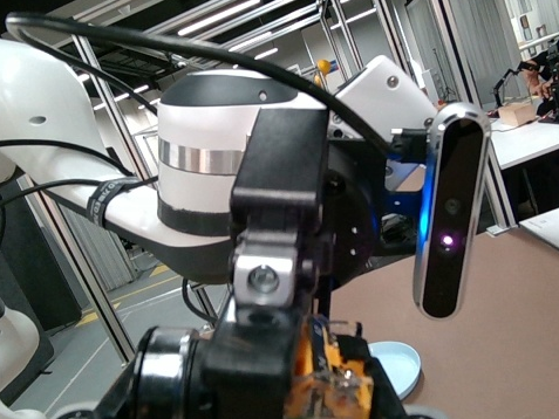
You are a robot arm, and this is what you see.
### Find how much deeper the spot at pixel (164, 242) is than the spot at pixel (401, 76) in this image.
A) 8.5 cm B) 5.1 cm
B) 5.1 cm

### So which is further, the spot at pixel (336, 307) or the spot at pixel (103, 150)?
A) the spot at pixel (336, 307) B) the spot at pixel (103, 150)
A) the spot at pixel (336, 307)

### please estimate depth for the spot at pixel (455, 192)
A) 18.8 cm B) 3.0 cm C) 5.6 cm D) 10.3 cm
A) 18.8 cm

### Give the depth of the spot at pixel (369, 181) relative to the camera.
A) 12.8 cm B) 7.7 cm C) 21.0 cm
C) 21.0 cm

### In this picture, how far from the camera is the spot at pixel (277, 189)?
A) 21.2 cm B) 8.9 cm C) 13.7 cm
C) 13.7 cm

